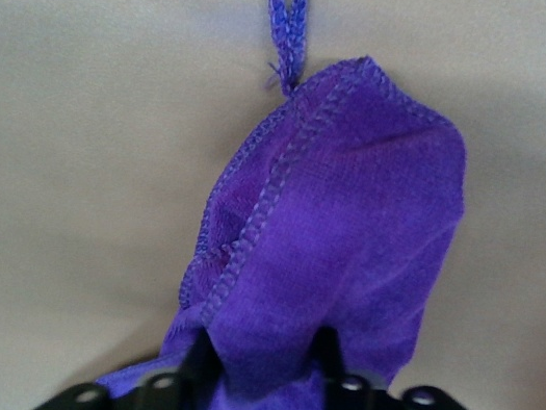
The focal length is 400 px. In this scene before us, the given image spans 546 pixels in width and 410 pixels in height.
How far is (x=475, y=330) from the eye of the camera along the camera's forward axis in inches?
7.03

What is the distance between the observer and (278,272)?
0.118m

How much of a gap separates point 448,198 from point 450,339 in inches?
3.71

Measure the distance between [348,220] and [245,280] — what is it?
0.035m

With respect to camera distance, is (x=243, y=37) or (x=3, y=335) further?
(x=3, y=335)

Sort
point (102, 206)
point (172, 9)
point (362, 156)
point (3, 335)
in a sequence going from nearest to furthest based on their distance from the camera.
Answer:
point (362, 156) → point (172, 9) → point (102, 206) → point (3, 335)

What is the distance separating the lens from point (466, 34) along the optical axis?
5.18 inches

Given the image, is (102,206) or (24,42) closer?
(24,42)

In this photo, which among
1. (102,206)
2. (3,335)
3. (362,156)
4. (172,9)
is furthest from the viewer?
(3,335)

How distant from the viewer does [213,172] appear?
0.522ft

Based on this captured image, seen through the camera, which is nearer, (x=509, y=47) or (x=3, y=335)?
(x=509, y=47)

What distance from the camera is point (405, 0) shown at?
0.425ft

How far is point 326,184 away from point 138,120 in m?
0.081

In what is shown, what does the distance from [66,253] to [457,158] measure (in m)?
0.162

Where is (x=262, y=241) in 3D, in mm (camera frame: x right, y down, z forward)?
(-3, 11, 116)

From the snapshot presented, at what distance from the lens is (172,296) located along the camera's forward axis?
0.184 meters

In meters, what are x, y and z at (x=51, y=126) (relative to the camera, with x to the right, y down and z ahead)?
(-0.084, -0.030, 0.157)

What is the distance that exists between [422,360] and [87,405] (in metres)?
0.146

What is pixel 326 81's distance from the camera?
0.410 feet

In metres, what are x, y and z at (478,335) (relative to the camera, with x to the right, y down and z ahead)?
(0.095, 0.061, 0.180)

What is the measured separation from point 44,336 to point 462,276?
0.197 metres

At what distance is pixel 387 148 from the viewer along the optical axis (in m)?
0.116

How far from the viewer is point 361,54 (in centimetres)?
13.7
